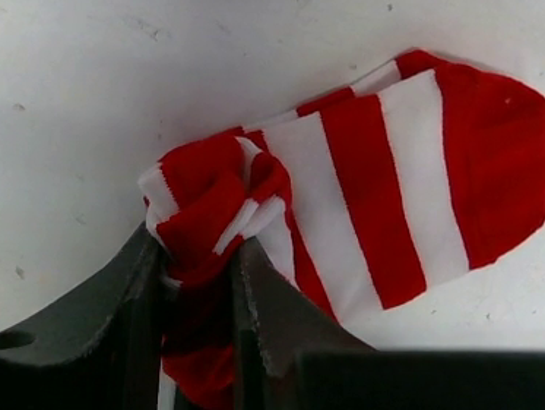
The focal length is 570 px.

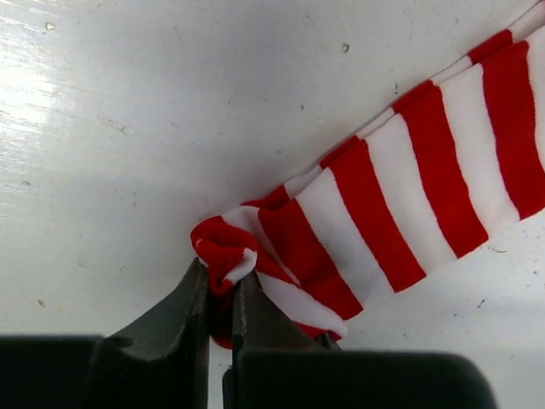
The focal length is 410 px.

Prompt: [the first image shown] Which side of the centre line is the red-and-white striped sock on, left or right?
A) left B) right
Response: B

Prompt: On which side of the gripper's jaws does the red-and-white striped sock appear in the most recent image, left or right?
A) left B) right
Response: B

